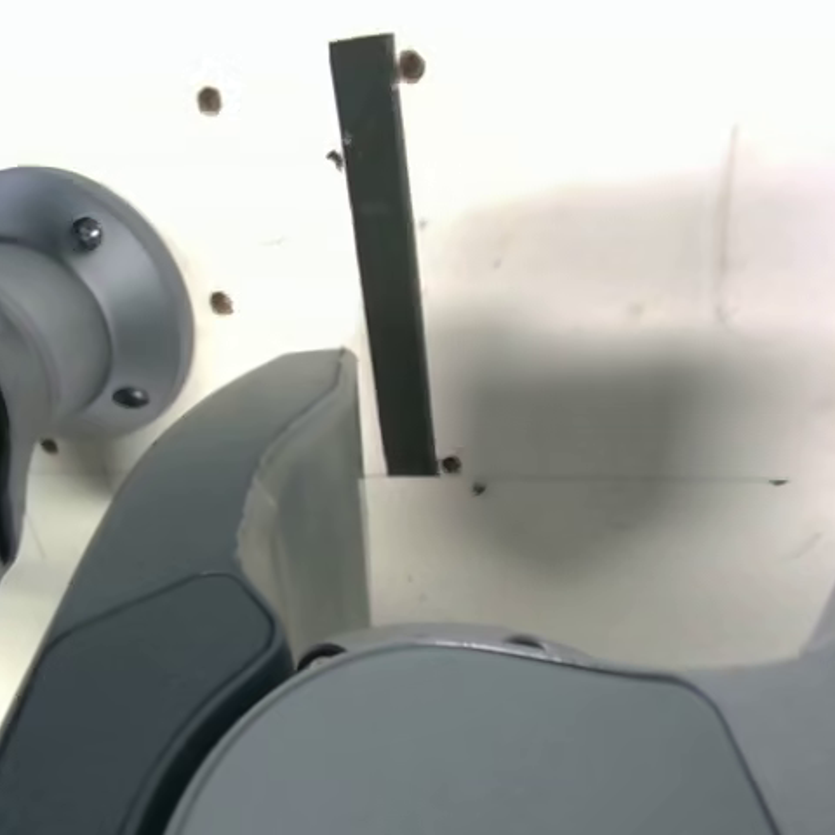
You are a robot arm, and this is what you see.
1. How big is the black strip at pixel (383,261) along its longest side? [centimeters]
14.9 cm
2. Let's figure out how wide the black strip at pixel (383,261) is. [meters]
0.019 m
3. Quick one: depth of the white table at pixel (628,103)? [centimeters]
18.9 cm
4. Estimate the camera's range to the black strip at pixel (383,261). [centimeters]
22.5 cm
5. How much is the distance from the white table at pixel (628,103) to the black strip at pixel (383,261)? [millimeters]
84 mm
